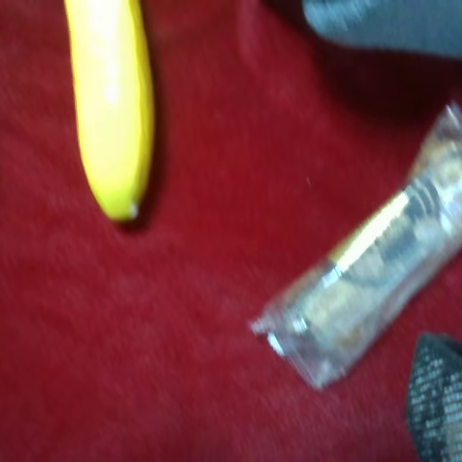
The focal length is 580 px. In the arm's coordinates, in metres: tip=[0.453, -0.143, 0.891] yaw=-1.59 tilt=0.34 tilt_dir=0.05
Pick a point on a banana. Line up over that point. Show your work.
Banana: at (109, 55)
Where the gripper would land: (176, 276)
Gap right in the image: about -0.029 m
Gap up in the image: about 0.100 m
Image right, in the arm's axes = (cos(yaw), sin(yaw)) = (cos(-1.59), sin(-1.59)) = (-0.019, -1.000)
Image up, in the arm's axes = (-sin(yaw), cos(yaw)) = (1.000, -0.019)
Move = gap right * image right + gap up * image up = -0.029 * (-0.019, -1.000) + 0.100 * (1.000, -0.019) = (0.101, 0.027) m
New position = tip + move = (0.453, -0.143) + (0.101, 0.027) = (0.554, -0.116) m
Length of the move = sqrt(0.101^2 + 0.027^2) = 0.105 m
Lined up before moving (within 0.02 m)? 0.105 >= 0.02, so no
